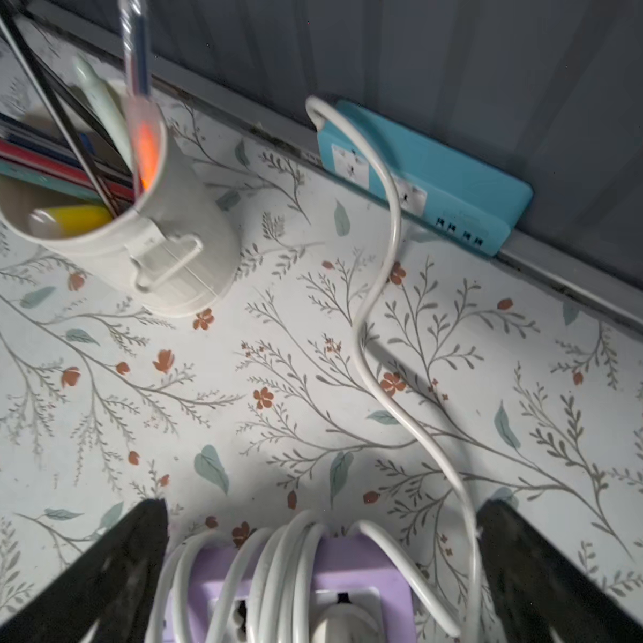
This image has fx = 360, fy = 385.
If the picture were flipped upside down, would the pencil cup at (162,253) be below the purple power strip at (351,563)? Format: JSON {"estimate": "yes"}
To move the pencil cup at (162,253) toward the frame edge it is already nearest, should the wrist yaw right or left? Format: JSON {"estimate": "right"}
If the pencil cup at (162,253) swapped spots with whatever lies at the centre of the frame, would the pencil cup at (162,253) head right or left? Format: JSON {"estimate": "right"}
